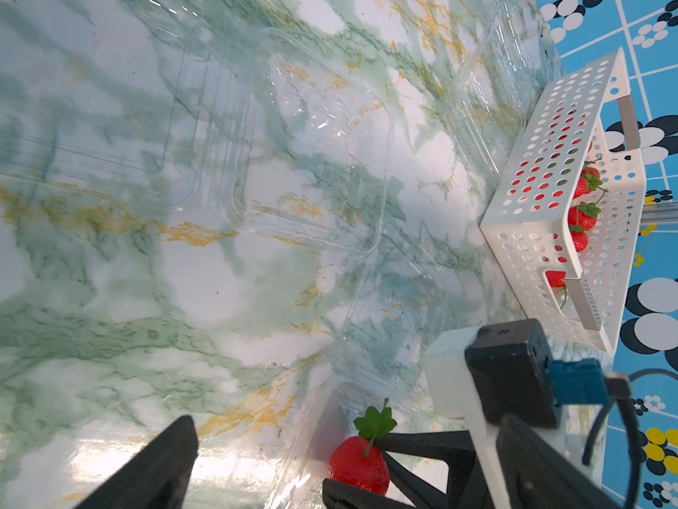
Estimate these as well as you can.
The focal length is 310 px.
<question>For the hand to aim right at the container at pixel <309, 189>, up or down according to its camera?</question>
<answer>Up.</answer>
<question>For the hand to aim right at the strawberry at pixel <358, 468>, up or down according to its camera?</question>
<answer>Down.</answer>
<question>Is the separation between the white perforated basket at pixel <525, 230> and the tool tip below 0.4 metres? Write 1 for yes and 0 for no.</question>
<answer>1</answer>
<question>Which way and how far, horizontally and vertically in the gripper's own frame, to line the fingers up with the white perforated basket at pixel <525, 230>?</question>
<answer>Right 0.175 metres, down 0.021 metres.</answer>
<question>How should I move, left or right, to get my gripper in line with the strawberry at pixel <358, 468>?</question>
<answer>Right.</answer>
